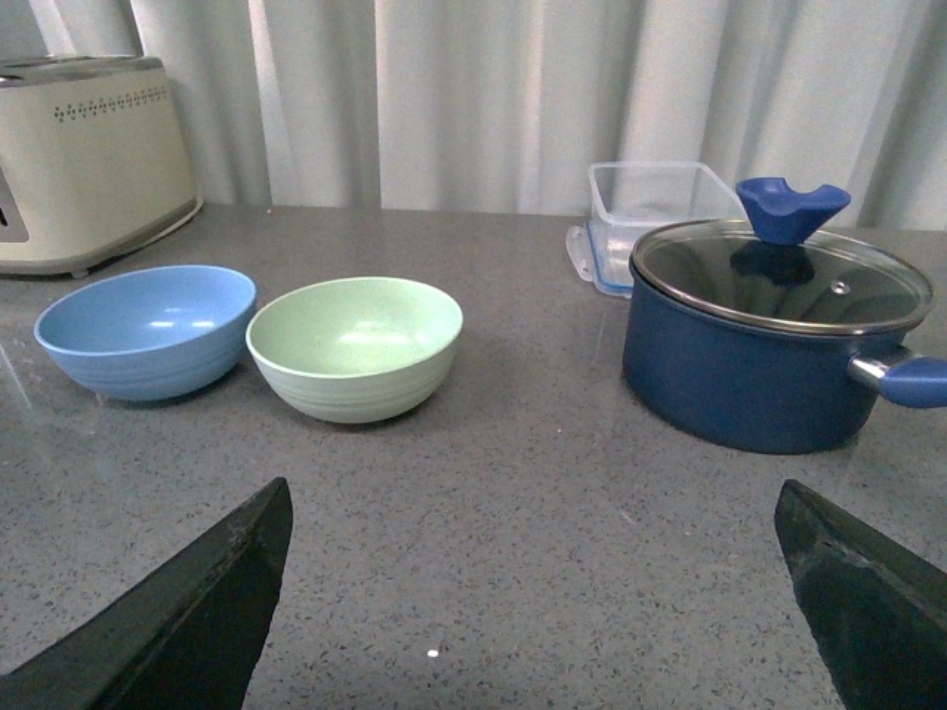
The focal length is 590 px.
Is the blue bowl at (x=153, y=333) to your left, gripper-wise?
yes
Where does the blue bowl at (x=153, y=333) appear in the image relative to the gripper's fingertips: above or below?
above
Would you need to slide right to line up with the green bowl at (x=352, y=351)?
no
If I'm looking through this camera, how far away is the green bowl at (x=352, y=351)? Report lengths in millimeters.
429 millimetres
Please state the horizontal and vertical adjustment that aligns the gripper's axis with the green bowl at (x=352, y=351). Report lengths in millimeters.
97 millimetres to the left, then 138 millimetres down
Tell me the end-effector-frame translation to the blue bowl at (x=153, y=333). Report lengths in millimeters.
251 millimetres to the left, then 133 millimetres down, then 317 millimetres forward
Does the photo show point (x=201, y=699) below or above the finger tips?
below
